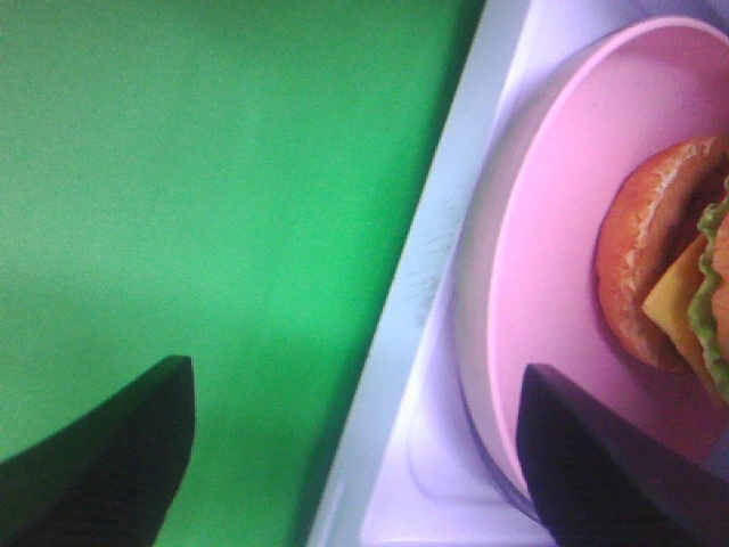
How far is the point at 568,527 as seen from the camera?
101 mm

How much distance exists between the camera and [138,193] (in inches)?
7.68

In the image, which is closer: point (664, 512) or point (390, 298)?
point (664, 512)

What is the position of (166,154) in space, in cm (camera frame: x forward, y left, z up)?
(19.9, 6.9, 3.4)

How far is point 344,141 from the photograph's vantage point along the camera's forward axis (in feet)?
0.773

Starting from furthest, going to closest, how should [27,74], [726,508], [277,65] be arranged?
[277,65]
[27,74]
[726,508]

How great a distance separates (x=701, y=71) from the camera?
0.783 feet

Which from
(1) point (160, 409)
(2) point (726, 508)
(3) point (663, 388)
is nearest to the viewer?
(2) point (726, 508)

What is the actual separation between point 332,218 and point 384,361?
0.062m

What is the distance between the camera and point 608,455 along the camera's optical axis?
88 mm

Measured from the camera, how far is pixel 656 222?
9.21 inches

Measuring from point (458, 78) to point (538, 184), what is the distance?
69 mm

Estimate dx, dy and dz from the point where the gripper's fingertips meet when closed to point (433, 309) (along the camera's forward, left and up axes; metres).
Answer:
(0.093, -0.025, 0.010)

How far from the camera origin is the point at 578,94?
0.223 metres

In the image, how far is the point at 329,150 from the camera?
0.763 ft

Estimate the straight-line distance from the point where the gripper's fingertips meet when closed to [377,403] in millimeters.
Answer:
102

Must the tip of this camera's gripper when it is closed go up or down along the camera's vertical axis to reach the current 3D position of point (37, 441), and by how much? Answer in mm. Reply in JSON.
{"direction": "down", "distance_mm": 31}

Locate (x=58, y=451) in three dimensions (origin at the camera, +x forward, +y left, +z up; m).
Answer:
(0.078, 0.041, -0.027)

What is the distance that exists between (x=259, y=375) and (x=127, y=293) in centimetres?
6.2

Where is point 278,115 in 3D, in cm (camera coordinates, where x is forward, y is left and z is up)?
(21.9, 3.3, 5.3)

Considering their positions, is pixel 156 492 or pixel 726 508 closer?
pixel 726 508

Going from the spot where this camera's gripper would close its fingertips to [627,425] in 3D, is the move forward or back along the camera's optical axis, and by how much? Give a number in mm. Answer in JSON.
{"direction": "back", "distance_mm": 25}

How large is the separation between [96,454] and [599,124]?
0.723 feet

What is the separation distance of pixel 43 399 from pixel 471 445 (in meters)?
0.158

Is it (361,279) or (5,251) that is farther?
(361,279)

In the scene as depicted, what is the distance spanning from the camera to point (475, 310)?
19.5 centimetres

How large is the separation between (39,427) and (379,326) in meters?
0.124
